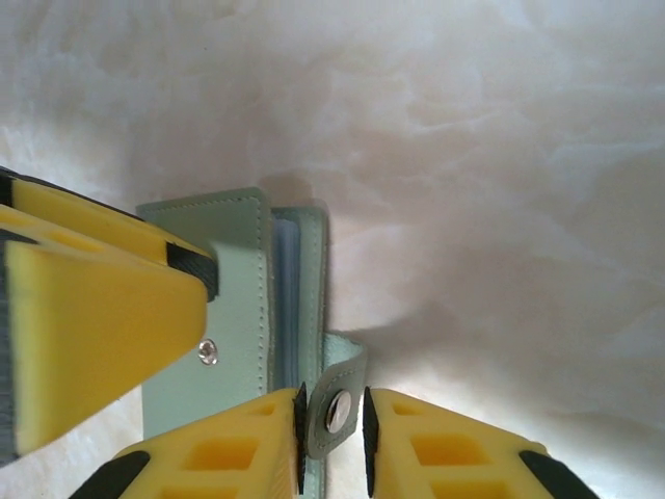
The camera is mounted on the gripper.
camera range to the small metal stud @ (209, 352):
13 centimetres
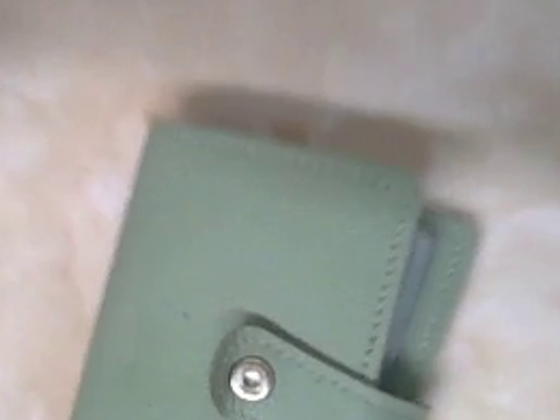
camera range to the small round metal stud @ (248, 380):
19 centimetres
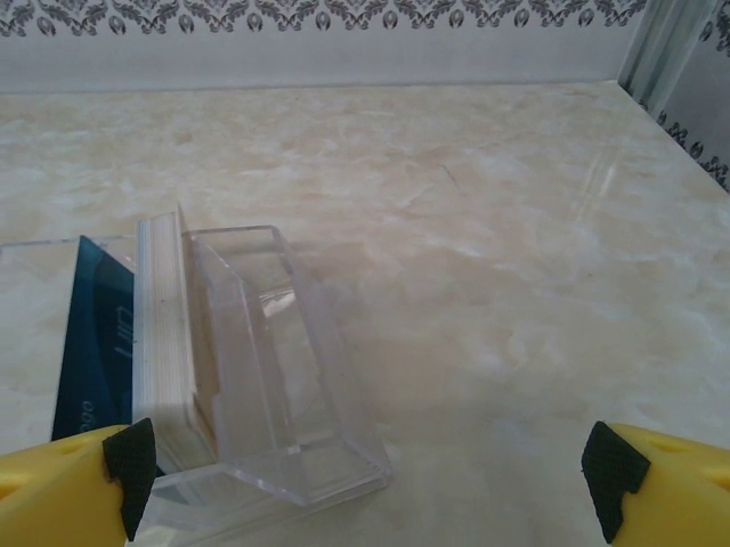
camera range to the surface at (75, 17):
38 centimetres
